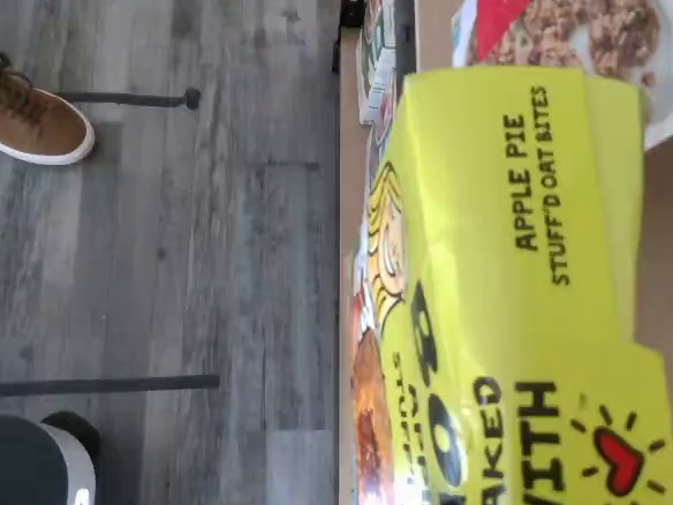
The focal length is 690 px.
please estimate depth for pixel <226, 272>
[A] 25.2 centimetres
[B] 51.8 centimetres
[C] 106.2 centimetres
[D] 12.3 centimetres
C

From this vantage point, how far off is pixel <395, 15>?
[A] 60.1 centimetres
[B] 41.1 centimetres
[C] 87.7 centimetres
B

How far would I have to move to get from pixel <395, 15> to pixel <77, 374> in a straight line?
[A] 152.6 centimetres
[B] 77.9 centimetres
B

What distance is pixel <229, 208> from the camera at?
[A] 57.0 centimetres
[B] 211.0 centimetres
[C] 109.7 centimetres
C

Say which is more distant from the camera: pixel <652, 52> or pixel <310, 330>.
[A] pixel <310, 330>
[B] pixel <652, 52>
A

